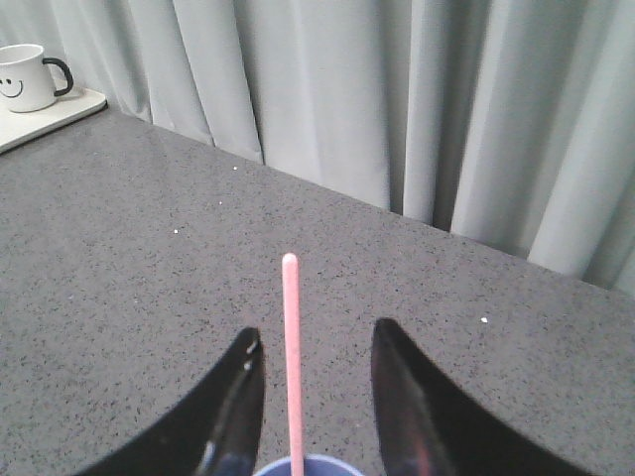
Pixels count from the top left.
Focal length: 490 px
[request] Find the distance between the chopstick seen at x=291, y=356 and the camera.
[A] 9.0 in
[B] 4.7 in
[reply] A
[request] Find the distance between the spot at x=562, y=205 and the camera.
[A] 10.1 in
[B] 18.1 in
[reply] B
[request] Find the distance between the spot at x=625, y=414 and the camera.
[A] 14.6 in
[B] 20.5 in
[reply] A
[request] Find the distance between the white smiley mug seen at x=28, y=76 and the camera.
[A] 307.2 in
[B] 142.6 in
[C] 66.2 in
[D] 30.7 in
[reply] D
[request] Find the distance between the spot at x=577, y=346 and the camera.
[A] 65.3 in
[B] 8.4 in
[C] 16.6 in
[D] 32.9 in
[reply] C
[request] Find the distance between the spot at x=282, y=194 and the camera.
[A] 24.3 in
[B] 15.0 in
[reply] A
